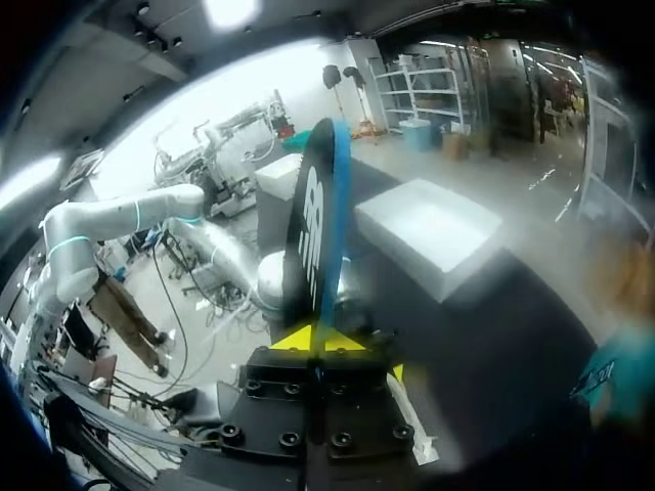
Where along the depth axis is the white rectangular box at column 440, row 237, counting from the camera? Relative to the camera, the white rectangular box at column 440, row 237 sits at a depth of 45.4 centimeters.
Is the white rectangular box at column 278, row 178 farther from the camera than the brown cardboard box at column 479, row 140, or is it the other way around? Comparing the white rectangular box at column 278, row 178 with the brown cardboard box at column 479, row 140, the object at greater depth is the brown cardboard box.
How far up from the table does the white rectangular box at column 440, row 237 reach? In this pose, the height of the white rectangular box at column 440, row 237 is 10.1 centimeters.
